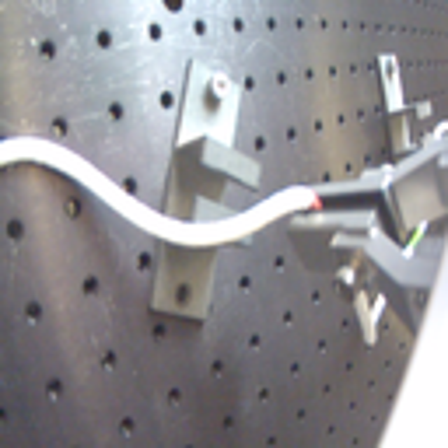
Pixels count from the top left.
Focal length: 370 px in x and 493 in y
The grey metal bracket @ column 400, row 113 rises 0.028 meters from the table.
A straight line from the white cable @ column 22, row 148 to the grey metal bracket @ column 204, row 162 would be 0.068 meters long.
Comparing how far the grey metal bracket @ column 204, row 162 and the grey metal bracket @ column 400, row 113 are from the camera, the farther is the grey metal bracket @ column 400, row 113.
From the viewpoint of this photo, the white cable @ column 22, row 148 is 0.118 meters away.
